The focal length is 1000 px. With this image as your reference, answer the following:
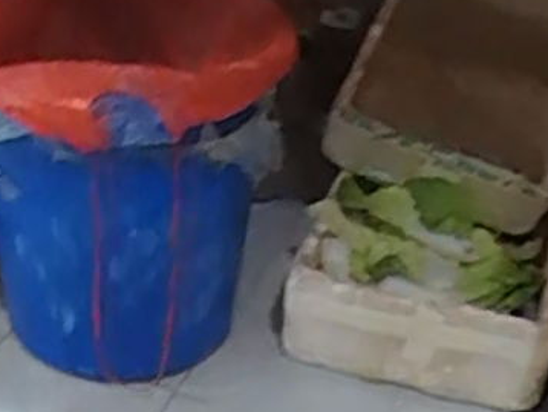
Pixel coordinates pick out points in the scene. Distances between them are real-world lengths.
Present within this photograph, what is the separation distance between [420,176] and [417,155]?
78 mm

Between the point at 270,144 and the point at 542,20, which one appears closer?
the point at 270,144

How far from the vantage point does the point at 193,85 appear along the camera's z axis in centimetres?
118.1

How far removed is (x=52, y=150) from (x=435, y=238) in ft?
2.15

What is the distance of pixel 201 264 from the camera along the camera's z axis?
4.637 ft

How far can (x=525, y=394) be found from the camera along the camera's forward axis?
1.44 m

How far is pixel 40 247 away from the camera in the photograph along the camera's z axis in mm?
1374

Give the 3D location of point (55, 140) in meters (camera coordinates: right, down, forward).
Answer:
(-0.270, -0.082, 1.223)

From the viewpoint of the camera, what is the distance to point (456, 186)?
5.508 feet

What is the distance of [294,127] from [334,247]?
1.522 ft

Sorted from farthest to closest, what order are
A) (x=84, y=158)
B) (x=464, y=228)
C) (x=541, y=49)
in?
(x=541, y=49)
(x=464, y=228)
(x=84, y=158)

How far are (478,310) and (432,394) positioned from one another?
17.3cm

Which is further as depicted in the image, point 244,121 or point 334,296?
point 334,296

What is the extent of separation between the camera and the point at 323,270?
4.902ft

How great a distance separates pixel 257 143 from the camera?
4.432 ft

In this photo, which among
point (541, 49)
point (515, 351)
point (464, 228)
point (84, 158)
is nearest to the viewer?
point (84, 158)

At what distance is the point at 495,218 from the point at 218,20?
54.6 centimetres

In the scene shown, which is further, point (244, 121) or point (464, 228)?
point (464, 228)

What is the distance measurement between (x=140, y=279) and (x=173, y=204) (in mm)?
141

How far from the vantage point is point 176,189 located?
126.7 cm

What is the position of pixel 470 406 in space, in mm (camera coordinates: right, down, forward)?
(285, 293, 1477)

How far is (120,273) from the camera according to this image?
1.34 metres

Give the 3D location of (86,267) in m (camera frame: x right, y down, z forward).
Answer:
(-0.258, 0.084, 1.358)
